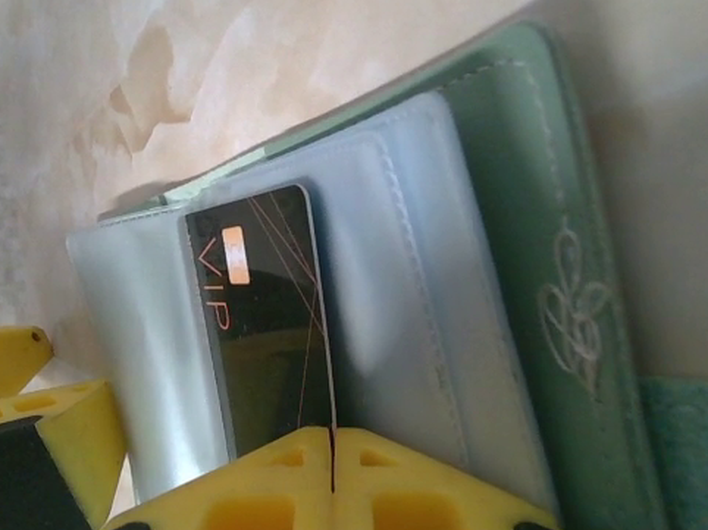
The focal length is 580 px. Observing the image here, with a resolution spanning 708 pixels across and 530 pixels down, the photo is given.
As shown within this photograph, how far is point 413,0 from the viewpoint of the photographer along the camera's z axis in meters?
0.08

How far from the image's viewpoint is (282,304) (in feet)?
0.35

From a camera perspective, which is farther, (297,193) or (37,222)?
(37,222)

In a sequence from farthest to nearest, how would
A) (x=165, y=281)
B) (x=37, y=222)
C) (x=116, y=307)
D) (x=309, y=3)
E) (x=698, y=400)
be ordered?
1. (x=37, y=222)
2. (x=116, y=307)
3. (x=165, y=281)
4. (x=309, y=3)
5. (x=698, y=400)

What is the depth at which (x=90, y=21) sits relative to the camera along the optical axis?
0.16 meters

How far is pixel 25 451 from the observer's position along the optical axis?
5.24 inches

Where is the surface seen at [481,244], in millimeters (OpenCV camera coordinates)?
(16, -3, 74)

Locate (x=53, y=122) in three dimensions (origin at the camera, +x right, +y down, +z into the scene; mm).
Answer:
(-107, -51, 199)

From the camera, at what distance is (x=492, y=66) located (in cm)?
7.1

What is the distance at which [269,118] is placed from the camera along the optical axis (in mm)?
109

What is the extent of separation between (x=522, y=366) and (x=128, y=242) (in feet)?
0.38

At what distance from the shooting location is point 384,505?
0.07 m

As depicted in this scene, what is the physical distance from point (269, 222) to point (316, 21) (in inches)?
1.40

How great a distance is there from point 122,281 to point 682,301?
142 millimetres

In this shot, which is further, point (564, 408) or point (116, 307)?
point (116, 307)

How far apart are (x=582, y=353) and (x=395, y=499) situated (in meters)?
0.03

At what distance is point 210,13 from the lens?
0.12m
